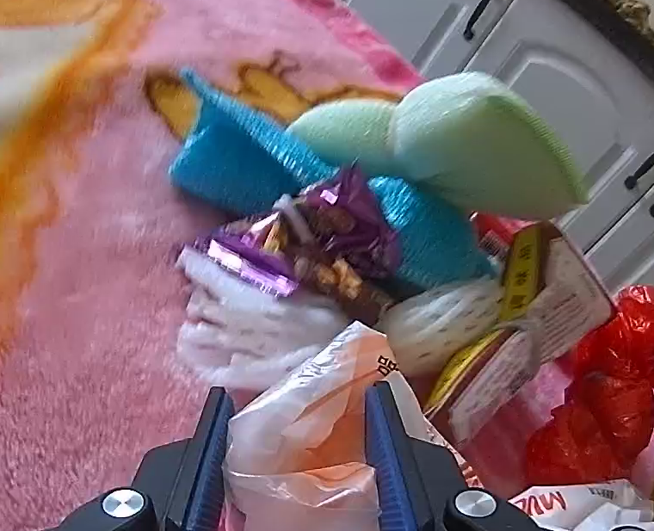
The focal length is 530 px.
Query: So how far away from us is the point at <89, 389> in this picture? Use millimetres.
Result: 151 mm.
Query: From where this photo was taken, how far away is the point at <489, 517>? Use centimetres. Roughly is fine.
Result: 7 cm.
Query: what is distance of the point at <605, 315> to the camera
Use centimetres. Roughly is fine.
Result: 22 cm.
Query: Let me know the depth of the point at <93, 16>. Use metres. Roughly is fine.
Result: 0.29 m.
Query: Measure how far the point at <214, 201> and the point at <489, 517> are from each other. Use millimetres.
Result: 181 mm.
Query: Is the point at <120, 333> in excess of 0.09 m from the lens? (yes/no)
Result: Yes.
